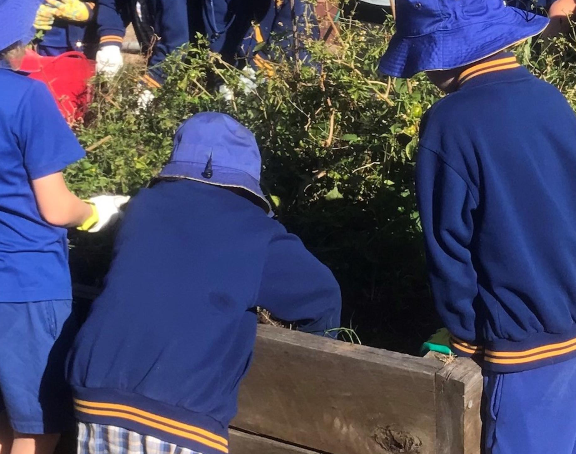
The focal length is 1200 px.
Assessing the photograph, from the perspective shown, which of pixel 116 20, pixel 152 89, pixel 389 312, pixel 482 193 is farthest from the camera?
pixel 116 20

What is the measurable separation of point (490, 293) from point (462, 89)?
17.3 inches

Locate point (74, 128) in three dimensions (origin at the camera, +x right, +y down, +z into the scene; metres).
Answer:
(-0.73, -0.34, 4.12)

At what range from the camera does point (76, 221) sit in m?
2.96

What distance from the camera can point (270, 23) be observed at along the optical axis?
4.77 meters

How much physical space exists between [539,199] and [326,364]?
637 millimetres

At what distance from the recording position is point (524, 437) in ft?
8.62

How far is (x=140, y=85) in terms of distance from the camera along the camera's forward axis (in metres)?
4.33

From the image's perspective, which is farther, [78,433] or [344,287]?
[344,287]

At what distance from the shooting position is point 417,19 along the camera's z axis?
102 inches

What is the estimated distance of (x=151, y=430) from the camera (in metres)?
2.63

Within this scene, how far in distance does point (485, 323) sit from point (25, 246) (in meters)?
1.14

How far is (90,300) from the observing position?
3165mm

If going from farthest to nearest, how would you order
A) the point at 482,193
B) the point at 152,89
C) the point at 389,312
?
the point at 152,89 → the point at 389,312 → the point at 482,193

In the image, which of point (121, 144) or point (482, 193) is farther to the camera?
point (121, 144)

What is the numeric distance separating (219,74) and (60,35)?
5.78 ft

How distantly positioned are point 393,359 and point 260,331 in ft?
1.18

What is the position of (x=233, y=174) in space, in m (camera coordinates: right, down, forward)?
(-0.13, -0.12, 2.77)

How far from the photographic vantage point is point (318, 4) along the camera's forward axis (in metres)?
3.90

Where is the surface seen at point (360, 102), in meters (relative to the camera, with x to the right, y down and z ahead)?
(0.21, -0.36, 3.52)

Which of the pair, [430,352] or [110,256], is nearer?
[430,352]

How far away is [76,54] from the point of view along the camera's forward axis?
4.70 m

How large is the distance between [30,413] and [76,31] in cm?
282
